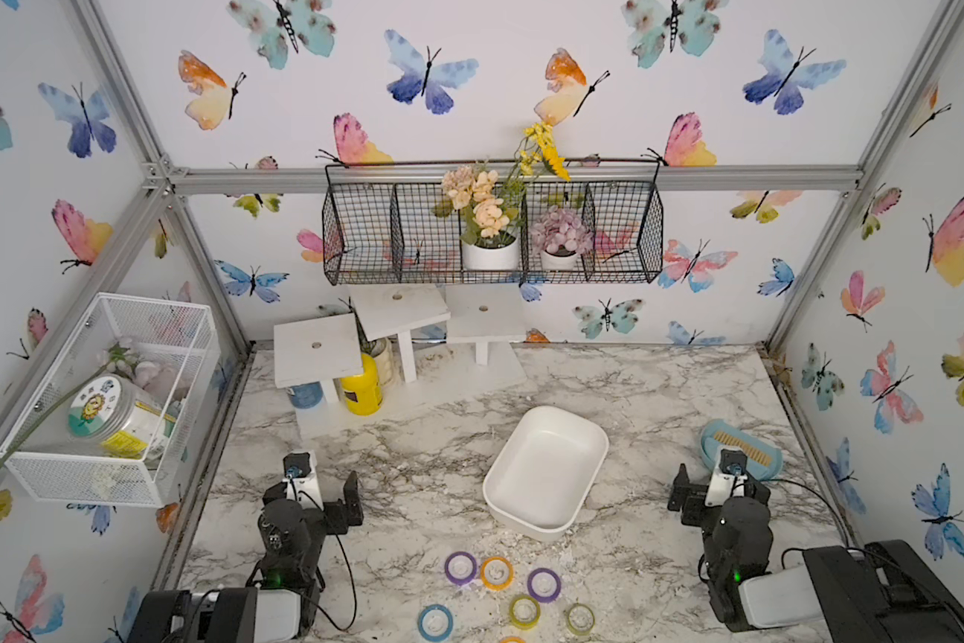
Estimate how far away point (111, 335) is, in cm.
79.6
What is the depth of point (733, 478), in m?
0.777
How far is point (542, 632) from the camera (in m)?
0.856
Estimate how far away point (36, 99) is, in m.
0.728
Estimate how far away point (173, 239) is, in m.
1.016
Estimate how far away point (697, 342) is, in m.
1.256
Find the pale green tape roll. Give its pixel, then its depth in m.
(580, 617), 0.864 m
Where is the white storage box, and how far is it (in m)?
(544, 475), 1.022 m
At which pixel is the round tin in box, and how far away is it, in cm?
(105, 405), 64.2 cm
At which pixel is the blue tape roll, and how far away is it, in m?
(422, 630), 0.850 m
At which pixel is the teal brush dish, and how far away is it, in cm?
(763, 459), 103.9 cm
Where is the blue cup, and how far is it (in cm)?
(309, 395), 107.7 cm
